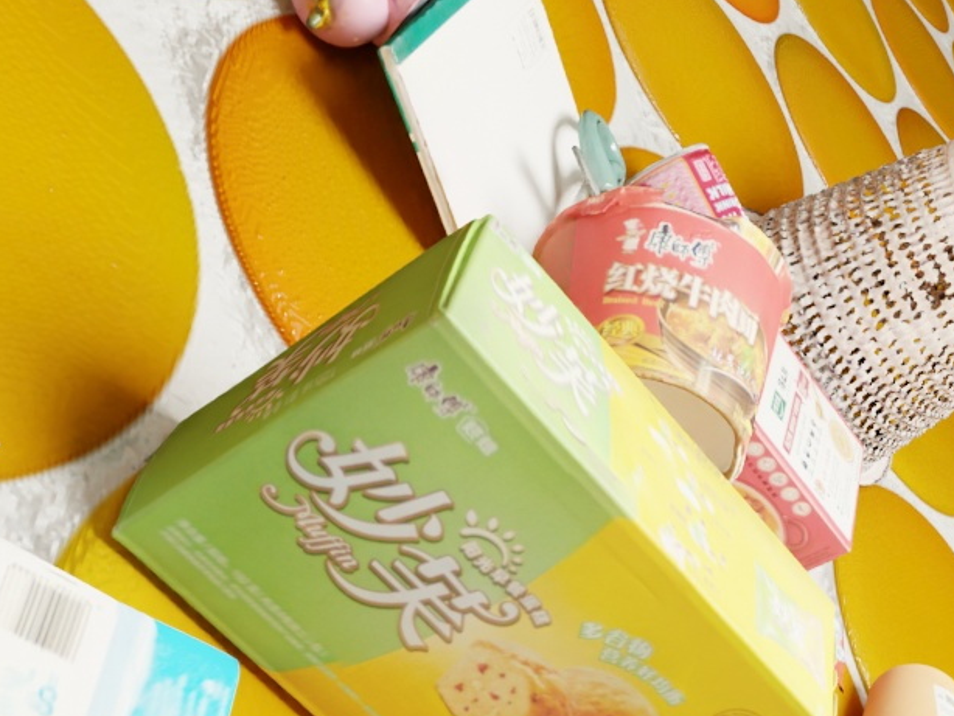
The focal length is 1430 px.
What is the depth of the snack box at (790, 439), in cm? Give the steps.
Endpoints: (780, 340), (814, 567)
True span ≈ 14.3 cm
Apparent span = √((814 − 780)² + (567 − 340)²) = 230 px
Distance from the camera = focal length × true span / apparent span = 1430 × 14.3 / 230 = 88.9 cm
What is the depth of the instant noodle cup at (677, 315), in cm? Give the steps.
Endpoints: (544, 231), (745, 458)
True span ≈ 15.1 cm
Apparent span = √((745 − 544)² + (458 − 231)²) = 303 px
Distance from the camera = focal length × true span / apparent span = 1430 × 15.1 / 303 = 71.3 cm
